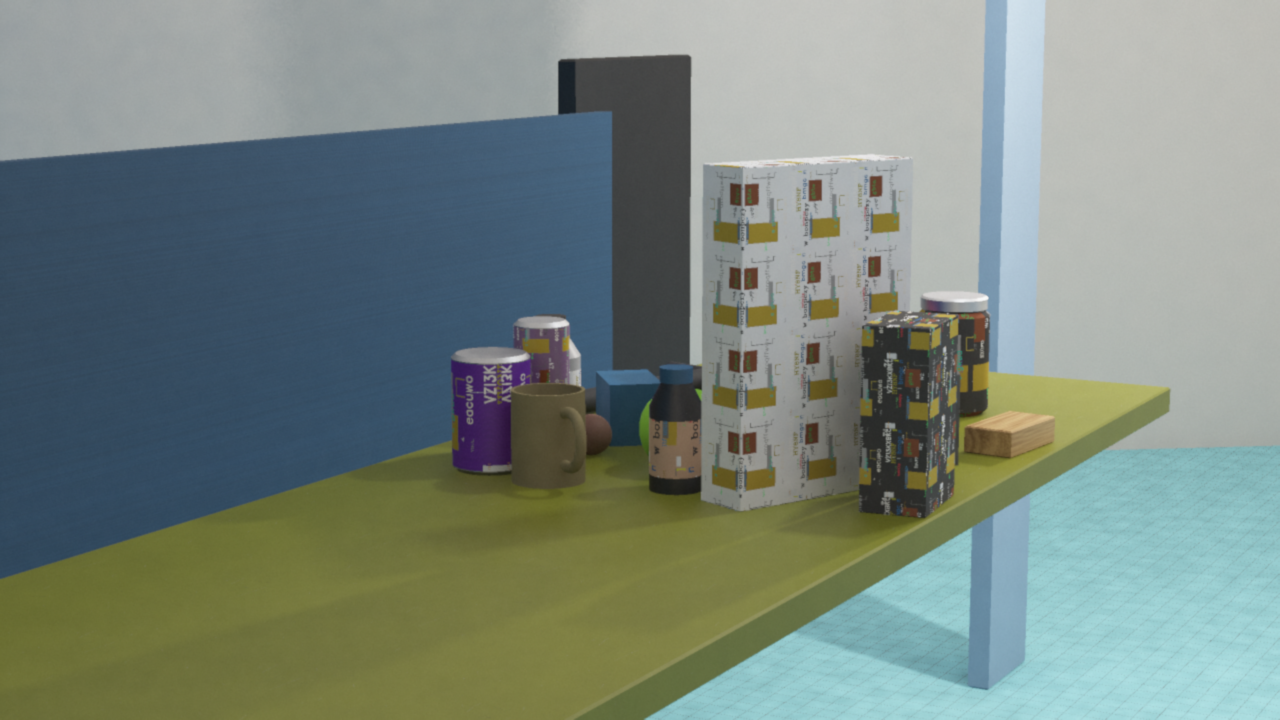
What's the depth to the can near (485, 407)?
(a) 0.68 m
(b) 0.40 m
(c) 1.97 m
(d) 1.16 m
(c) 1.97 m
distance camera the block near (624, 402)
(a) 2.11 m
(b) 0.50 m
(c) 1.02 m
(a) 2.11 m
Tell me the distance from the camera to the box near (794, 318).
(a) 0.53 m
(b) 0.81 m
(c) 1.22 m
(d) 1.85 m
(d) 1.85 m
quick check: the spot at (613, 703) or the mug near (548, 435) closer to cam?
(a) the spot at (613, 703)
(b) the mug near (548, 435)
(a) the spot at (613, 703)
What's the distance from my viewpoint to the spot at (636, 387)?
(a) 2.11 m
(b) 1.33 m
(a) 2.11 m
